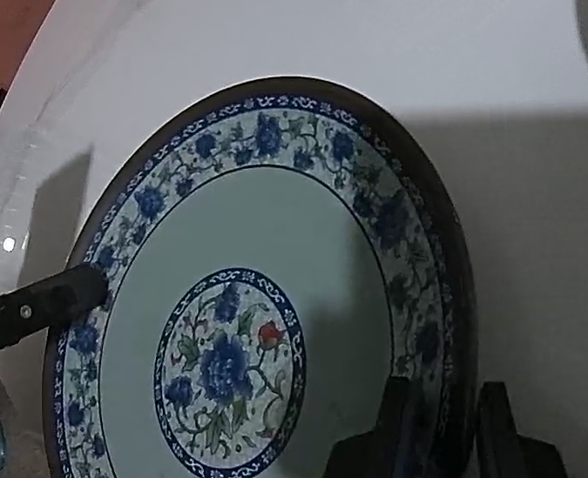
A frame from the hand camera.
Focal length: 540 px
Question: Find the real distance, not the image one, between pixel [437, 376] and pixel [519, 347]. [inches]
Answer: 1.0 in

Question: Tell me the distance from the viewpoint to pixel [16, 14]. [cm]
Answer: 182.8 cm

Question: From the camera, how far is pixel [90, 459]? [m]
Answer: 0.201 m

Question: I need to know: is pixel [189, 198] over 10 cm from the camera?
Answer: yes

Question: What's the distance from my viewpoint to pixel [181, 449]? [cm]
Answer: 18.0 cm

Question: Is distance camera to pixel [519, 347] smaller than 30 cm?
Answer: yes

